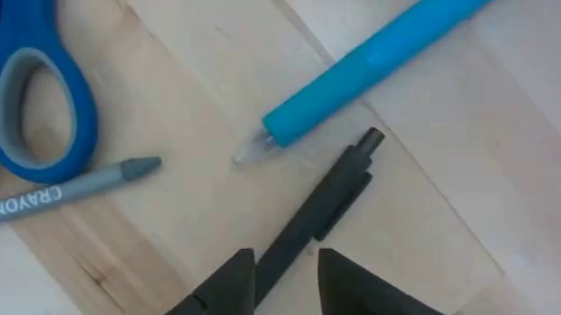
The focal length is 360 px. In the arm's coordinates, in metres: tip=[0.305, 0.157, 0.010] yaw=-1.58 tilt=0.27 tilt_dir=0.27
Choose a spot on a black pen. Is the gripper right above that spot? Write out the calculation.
Black pen: pixel (324, 204)
Spot straight below the gripper: (286, 248)
Gap right in the picture ≈ 0.013 m
Gap up in the picture ≈ 0.015 m
Picture right, in the arm's axes = (cos(yaw), sin(yaw)) = (cos(-1.58), sin(-1.58)) = (-0.009, -1.000)
Picture up, in the arm's axes = (-sin(yaw), cos(yaw)) = (1.000, -0.009)
Move = gap right × picture right + gap up × picture up = 0.013 × (-0.009, -1.000) + 0.015 × (1.000, -0.009) = (0.015, -0.013) m
New position = tip + move = (0.305, 0.157) + (0.015, -0.013) = (0.320, 0.144) m
Distance to move = √(0.015² + (-0.013)²) = 0.01985 m
Lined up (within 0.02 m)? 0.01985 < 0.02, so yes
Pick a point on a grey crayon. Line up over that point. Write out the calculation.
Grey crayon: pixel (49, 198)
Spot straight below the gripper: (286, 248)
Gap right in the picture ≈ -0.086 m
Gap up in the picture ≈ 0.016 m
Picture right, in the arm's axes = (cos(yaw), sin(yaw)) = (cos(-1.58), sin(-1.58)) = (-0.009, -1.000)
Picture up, in the arm's axes = (-sin(yaw), cos(yaw)) = (1.000, -0.009)
Move = gap right × picture right + gap up × picture up = -0.086 × (-0.009, -1.000) + 0.016 × (1.000, -0.009) = (0.017, 0.086) m
New position = tip + move = (0.305, 0.157) + (0.017, 0.086) = (0.322, 0.243) m
Distance to move = √(0.017² + 0.086²) = 0.088 m
Lined up before the move (within 0.02 m)? 0.088 ≥ 0.02, so no
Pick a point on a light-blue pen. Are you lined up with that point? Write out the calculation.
Light-blue pen: pixel (363, 64)
Spot straight below the gripper: (286, 248)
Gap right in the picture ≈ 0.024 m
Gap up in the picture ≈ 0.061 m
Picture right, in the arm's axes = (cos(yaw), sin(yaw)) = (cos(-1.58), sin(-1.58)) = (-0.009, -1.000)
Picture up, in the arm's axes = (-sin(yaw), cos(yaw)) = (1.000, -0.009)
Move = gap right × picture right + gap up × picture up = 0.024 × (-0.009, -1.000) + 0.061 × (1.000, -0.009) = (0.061, -0.025) m
New position = tip + move = (0.305, 0.157) + (0.061, -0.025) = (0.366, 0.132) m
Distance to move = √(0.061² + (-0.025)²) = 0.066 m
Lined up (within 0.02 m)? 0.066 ≥ 0.02, so no
